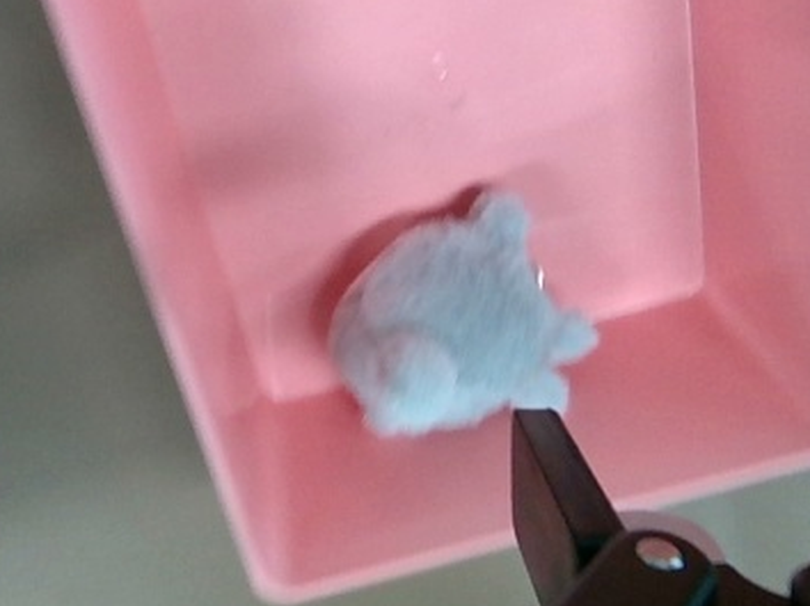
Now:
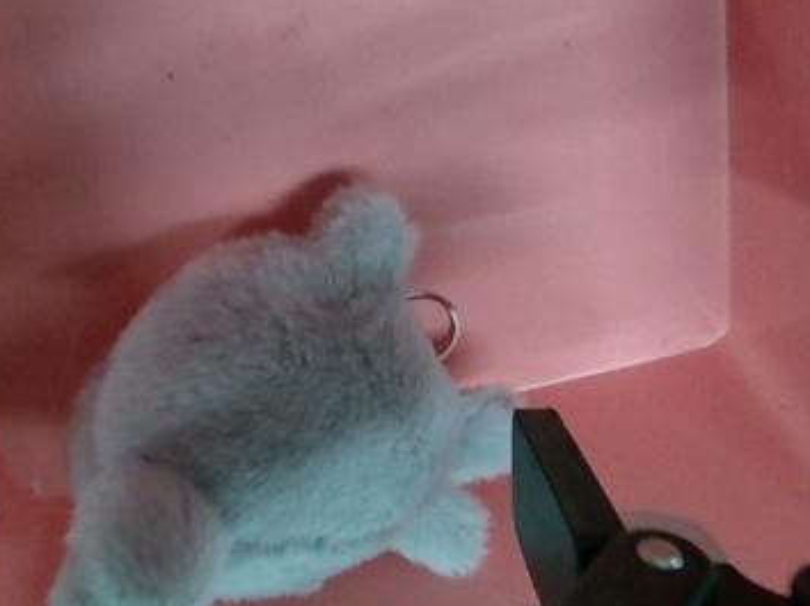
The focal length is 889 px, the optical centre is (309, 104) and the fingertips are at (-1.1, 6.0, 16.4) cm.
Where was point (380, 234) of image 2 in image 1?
[512, 216]
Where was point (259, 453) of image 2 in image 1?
[465, 328]
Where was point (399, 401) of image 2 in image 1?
[528, 308]
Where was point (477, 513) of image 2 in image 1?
[563, 381]
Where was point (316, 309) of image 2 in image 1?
[482, 257]
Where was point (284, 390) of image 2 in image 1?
[473, 297]
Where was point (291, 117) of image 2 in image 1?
[454, 153]
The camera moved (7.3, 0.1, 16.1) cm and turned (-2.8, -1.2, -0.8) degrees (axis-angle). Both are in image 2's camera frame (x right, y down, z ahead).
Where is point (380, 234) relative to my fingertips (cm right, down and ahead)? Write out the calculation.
Same point in image 1: (512, 216)
Lens distortion: small
Without the rotation = (512, 216) rotated by (2.8, 1.2, 0.8) degrees = (529, 175)
Disparity in x = 529 - 380 = 149 px
Pixels from centre = 529 - 309 = 220 px
Depth = (focal length * move right - pixels from centre * move ahead) / disparity = (889 * 7.3 - 220 * 16.1) / 149 = (6489.7 - 3542) / 149 = 2947.7 / 149 = 19.8 cm
Right of the camera = (x - centre x) * depth / focal length = (380 - 309) * 19.8 / 889 = 1.6 cm
Down from the camera = (y - centre y) * depth / focal length = (234 - 104) * 19.8 / 889 = 2.9 cm
From the fingertips = (right, down, depth) - fingertips = (1.6, 2.9, 19.8) - (-1.1, 6.0, 16.4) = (2.7, -3.1, 3.4) cm
Would closing now pinch that exact spot? no
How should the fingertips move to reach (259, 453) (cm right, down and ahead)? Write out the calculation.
Same point in image 1: (465, 328)
Lens distortion: small
Without the rotation = (465, 328) rotated by (2.8, 1.2, 0.8) degrees = (480, 285)
Disparity in x = 480 - 259 = 221 px
Pixels from centre = 480 - 309 = 171 px
Depth = (focal length * move right - pixels from centre * move ahead) / disparity = (889 * 7.3 - 171 * 16.1) / 221 = (6489.7 - 2753.1) / 221 = 3736.6 / 221 = 16.9 cm
Right of the camera = (x - centre x) * depth / focal length = (259 - 309) * 16.9 / 889 = -1.0 cm
Down from the camera = (y - centre y) * depth / focal length = (453 - 104) * 16.9 / 889 = 6.6 cm
From the fingertips = (right, down, depth) - fingertips = (-1.0, 6.6, 16.9) - (-1.1, 6.0, 16.4) = (0.1, 0.6, 0.5) cm
Would closing now pinch that exact spot? yes
